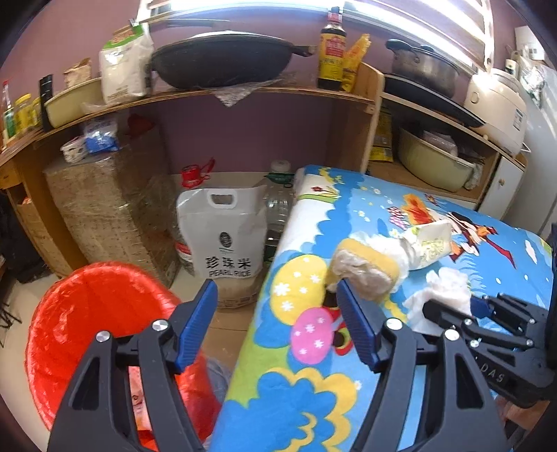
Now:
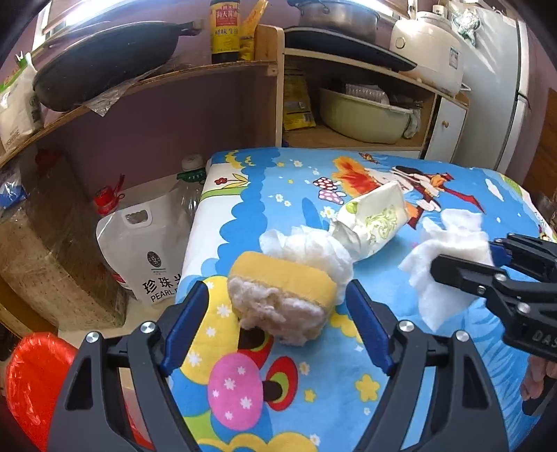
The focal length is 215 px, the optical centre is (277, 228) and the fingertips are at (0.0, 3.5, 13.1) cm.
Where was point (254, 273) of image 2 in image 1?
[354, 250]
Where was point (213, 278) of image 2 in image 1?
[310, 255]
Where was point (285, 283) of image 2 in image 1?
[373, 260]
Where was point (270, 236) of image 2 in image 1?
[358, 235]
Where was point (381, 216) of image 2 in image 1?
[432, 242]
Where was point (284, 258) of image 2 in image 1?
[371, 248]
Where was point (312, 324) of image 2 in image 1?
[382, 291]
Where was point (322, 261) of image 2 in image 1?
[393, 256]
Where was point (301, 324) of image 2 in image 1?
[375, 289]
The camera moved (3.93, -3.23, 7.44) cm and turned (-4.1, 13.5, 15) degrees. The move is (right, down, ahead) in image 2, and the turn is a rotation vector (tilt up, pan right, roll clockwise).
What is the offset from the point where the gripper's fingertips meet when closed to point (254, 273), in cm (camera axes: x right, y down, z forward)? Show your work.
Match in image 1: (354, 250)
Lens distortion: small
Without the rotation = (354, 250) rotated by (4.1, -13.5, -15) degrees = (302, 221)
Parallax in y = 221 - 273 = -52 px
Pixels from centre = 221 - 228 = -7 px
Depth = (focal length × move down - pixels from centre × move ahead) / parallax = (215 × (-3.23) - (-7) × 7.44) / (-52) = (-694.45 - (-52.08)) / (-52) = -642.37 / (-52) = 12.4 cm
Right of the camera = (x - centre x) × depth / focal length = (254 - 277) × 12.4 / 215 = -1.3 cm
Down from the camera = (y - centre y) × depth / focal length = (273 - 228) × 12.4 / 215 = 2.6 cm
From the fingertips = (right, down, depth) - fingertips = (-1.3, 2.6, 12.4) - (0.0, 3.5, 13.1) = (-1.3, -0.9, -0.7) cm
Between the fingers? maybe
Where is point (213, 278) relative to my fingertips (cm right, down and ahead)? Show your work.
Match in image 1: (310, 255)
Lens distortion: too large to triangulate
Depth ≈ 17.6 cm
Right of the camera ≈ -5.5 cm
Down from the camera ≈ 4.3 cm
From the fingertips = (right, down, depth) - fingertips = (-5.5, 4.3, 17.6) - (0.0, 3.5, 13.1) = (-5.5, 0.8, 4.5) cm
Between the fingers? no
